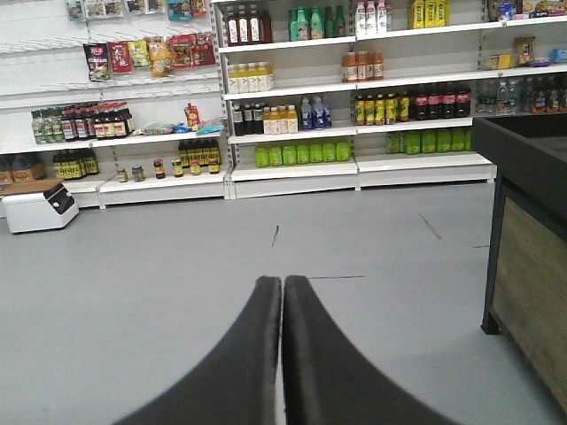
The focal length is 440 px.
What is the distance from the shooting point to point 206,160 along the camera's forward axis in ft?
10.71

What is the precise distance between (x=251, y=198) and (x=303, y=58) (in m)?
1.07

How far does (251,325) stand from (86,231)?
291.9cm

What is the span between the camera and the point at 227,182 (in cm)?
305.5

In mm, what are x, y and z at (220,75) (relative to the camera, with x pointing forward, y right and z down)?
(3172, -435, -900)

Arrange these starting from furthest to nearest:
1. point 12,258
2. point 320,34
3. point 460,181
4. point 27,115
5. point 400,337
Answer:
point 27,115 → point 460,181 → point 320,34 → point 12,258 → point 400,337

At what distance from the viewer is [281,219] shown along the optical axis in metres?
2.66

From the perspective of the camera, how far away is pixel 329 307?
1.75m

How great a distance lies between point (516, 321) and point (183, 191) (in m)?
2.29

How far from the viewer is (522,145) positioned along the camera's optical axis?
1069mm

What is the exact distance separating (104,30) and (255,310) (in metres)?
3.50

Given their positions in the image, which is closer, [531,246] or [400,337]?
[531,246]

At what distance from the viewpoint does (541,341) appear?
1.16m

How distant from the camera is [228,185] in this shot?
306.3cm

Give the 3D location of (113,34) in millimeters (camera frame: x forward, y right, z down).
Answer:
(3140, -1181, -1176)

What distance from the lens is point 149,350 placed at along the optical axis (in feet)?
5.23

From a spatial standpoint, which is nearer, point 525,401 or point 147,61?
point 525,401

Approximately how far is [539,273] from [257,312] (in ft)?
4.18

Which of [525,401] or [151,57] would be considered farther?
[151,57]

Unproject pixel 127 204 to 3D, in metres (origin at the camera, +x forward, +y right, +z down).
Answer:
(3.156, -1.097, 0.028)

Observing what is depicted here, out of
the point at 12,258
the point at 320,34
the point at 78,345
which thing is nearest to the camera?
the point at 78,345

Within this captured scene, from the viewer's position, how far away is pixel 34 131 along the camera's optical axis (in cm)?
319.7

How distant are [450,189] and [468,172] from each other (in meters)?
0.18
